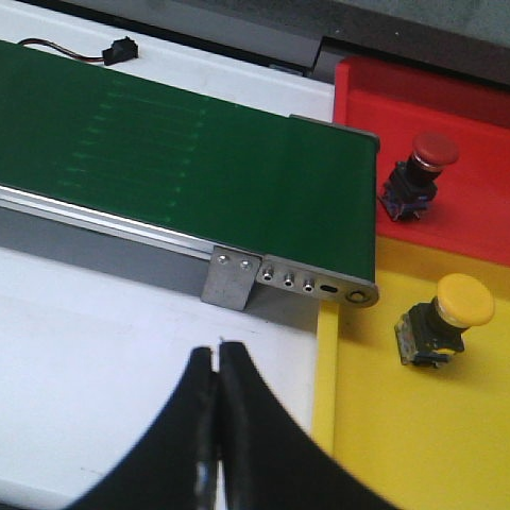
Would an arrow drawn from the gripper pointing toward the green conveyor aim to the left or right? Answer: Left.
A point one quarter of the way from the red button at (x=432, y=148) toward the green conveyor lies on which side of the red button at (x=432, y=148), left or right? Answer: Left.
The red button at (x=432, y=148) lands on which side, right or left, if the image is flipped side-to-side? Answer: Left.
